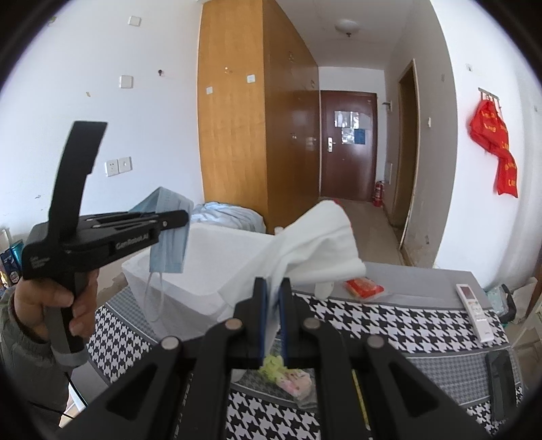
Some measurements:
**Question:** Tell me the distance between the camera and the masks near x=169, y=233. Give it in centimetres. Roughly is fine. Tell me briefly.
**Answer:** About 21 centimeters from the camera.

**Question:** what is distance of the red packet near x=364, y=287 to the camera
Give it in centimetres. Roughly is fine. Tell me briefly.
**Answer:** It's roughly 39 centimeters from the lens.

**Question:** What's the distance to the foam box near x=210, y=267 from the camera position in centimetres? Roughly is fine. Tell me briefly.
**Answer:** That's 36 centimeters.

